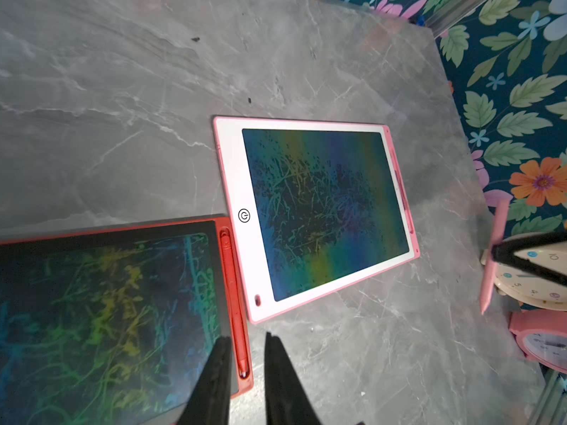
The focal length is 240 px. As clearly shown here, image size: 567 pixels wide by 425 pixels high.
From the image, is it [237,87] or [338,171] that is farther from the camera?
[338,171]

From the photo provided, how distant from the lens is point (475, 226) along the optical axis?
48.6cm

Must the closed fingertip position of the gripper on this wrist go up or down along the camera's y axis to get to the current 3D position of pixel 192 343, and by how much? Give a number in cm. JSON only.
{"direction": "down", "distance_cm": 4.8}

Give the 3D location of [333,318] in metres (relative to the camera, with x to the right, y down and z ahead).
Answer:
(0.053, 0.109, 0.270)

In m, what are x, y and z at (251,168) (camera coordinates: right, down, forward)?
(-0.034, -0.041, 0.239)

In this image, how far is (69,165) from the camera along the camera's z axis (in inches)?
6.16

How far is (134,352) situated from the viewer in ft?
0.526

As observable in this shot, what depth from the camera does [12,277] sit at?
12.9 cm

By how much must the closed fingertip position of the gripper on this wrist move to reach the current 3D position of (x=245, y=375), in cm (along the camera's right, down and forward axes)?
(-2.2, 8.3, 11.0)

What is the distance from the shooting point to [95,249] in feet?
0.512

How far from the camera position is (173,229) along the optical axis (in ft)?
0.617

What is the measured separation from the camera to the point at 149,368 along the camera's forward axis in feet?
0.539

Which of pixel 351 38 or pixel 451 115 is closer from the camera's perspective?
pixel 351 38

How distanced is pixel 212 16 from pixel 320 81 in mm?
149

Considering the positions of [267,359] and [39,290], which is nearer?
[267,359]

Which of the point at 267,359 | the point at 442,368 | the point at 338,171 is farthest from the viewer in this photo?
the point at 442,368

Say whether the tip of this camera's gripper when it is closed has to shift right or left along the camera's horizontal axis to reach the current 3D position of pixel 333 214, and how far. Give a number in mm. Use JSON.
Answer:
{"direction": "right", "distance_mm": 68}

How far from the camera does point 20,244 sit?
13.3 centimetres

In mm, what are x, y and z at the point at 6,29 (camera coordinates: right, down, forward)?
(-201, -125, 148)

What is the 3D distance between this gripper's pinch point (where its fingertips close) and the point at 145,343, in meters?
0.122

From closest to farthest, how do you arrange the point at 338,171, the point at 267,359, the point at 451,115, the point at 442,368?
the point at 267,359
the point at 338,171
the point at 442,368
the point at 451,115

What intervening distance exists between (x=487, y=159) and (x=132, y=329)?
68.9cm

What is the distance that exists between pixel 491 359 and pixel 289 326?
40.4 cm

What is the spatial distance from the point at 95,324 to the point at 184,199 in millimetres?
107

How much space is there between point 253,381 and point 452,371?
12.56 inches

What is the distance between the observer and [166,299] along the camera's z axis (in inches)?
6.98

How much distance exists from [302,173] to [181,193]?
0.444 ft
